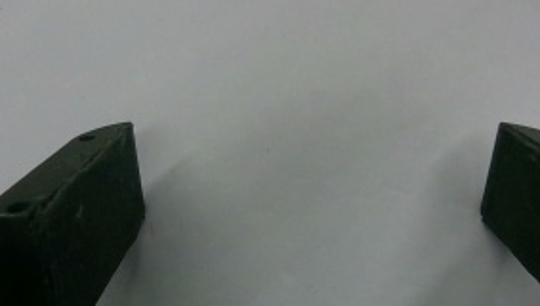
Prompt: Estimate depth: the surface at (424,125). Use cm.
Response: ~11.1 centimetres

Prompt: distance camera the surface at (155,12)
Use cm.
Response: ~13.0 centimetres

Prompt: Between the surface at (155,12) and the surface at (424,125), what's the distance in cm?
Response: ~8.8 centimetres

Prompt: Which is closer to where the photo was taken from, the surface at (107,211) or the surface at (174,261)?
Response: the surface at (107,211)

